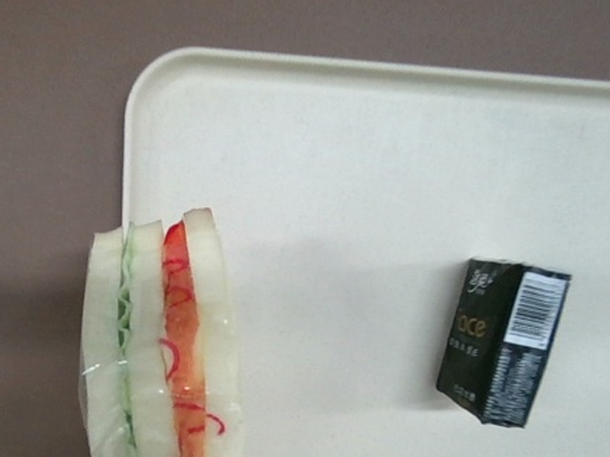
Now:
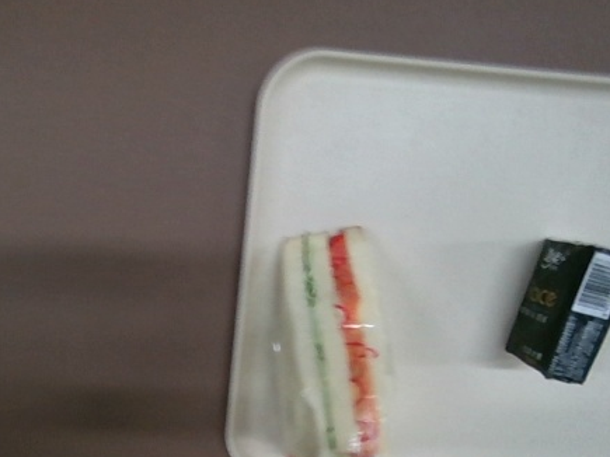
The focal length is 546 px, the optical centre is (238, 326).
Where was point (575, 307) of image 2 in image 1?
[508, 337]
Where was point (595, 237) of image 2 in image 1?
[524, 255]
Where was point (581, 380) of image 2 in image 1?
[522, 423]
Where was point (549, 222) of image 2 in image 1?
[473, 240]
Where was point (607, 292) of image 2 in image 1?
[543, 318]
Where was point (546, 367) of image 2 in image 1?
[481, 410]
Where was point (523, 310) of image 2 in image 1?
[452, 342]
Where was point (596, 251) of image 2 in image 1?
[526, 270]
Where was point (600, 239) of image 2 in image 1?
[530, 257]
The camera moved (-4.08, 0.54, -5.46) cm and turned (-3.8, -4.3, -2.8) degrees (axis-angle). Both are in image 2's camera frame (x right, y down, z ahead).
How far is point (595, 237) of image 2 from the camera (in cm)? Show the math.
Match in image 1: (524, 255)
Lens distortion: small
With the camera's turn undone = (524, 255) rotated by (3.8, 4.3, 2.8) degrees = (586, 230)
Disparity in x = 586 − 595 = -9 px, too small to triangulate
Depth by eye ≈ 32.7 cm
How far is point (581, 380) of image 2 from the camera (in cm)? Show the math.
Match in image 1: (522, 423)
Lens distortion: small
With the camera's turn undone = (522, 423) rotated by (3.8, 4.3, 2.8) degrees = (568, 405)
Disparity in y = 405 − 380 = 25 px
Pixels from centre = 405 − 326 = 79 px
Depth = (focal length × move down − pixels from centre × move ahead) ÷ disparity = (546 × 0.54 − 79 × (-5.46)) ÷ 25 = (294.84 − (-431.34)) ÷ 25 = 726.18 ÷ 25 = 29.0 cm
